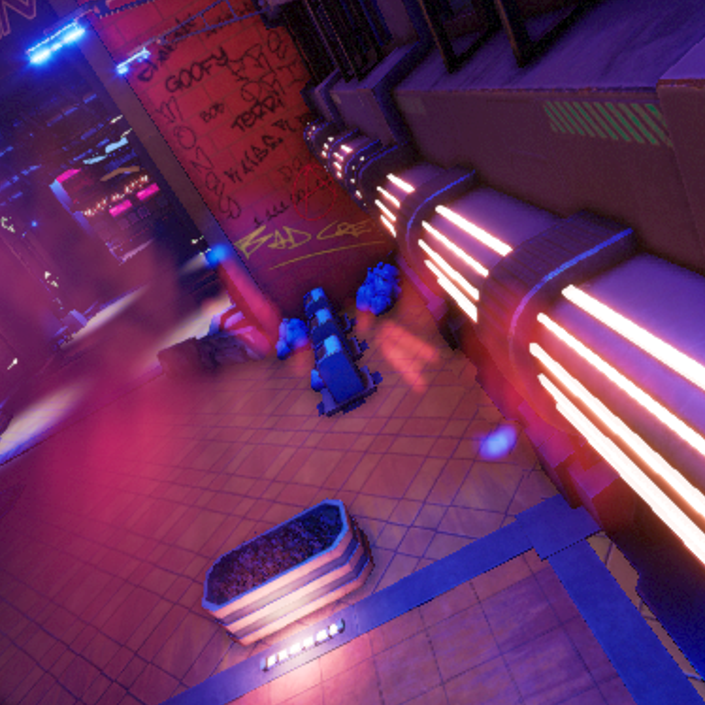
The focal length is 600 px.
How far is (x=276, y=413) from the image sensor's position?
534 inches

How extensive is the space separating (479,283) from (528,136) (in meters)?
0.73

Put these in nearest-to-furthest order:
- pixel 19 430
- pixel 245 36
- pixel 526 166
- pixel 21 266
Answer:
pixel 526 166 < pixel 245 36 < pixel 19 430 < pixel 21 266

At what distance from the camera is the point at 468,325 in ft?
36.8

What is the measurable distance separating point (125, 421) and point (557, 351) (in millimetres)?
17553

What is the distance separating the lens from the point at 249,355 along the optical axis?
16.7 m

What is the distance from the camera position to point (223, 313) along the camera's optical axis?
67.9 ft

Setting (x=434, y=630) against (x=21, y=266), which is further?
(x=21, y=266)

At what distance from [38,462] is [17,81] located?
11232 millimetres

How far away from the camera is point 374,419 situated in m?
11.4

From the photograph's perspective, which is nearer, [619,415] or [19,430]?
[619,415]

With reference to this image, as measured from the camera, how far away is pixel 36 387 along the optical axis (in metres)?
27.5

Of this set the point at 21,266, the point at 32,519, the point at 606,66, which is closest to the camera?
the point at 606,66

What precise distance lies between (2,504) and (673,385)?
63.0 ft

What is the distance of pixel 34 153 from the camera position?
19.9 metres

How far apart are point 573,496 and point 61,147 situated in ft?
64.8

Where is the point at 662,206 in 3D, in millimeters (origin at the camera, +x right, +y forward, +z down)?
(1048, 2057, -499)

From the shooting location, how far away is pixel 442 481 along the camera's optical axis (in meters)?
9.10

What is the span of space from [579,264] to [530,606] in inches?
217

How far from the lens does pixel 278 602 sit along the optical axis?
798cm

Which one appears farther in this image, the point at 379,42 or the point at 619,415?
the point at 379,42

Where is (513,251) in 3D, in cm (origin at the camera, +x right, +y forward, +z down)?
(72, 271, -46)

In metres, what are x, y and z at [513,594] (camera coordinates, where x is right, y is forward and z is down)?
(1.82, 6.99, 2.74)
